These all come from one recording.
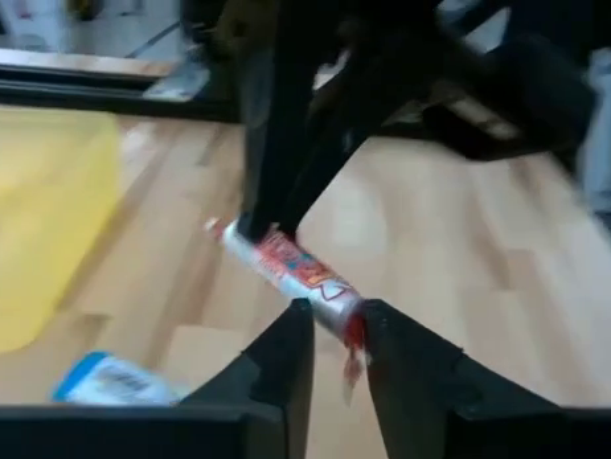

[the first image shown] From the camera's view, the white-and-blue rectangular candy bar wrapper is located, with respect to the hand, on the left.
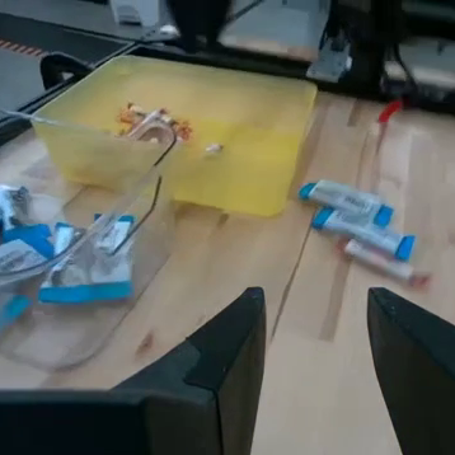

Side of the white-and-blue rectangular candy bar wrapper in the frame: right.
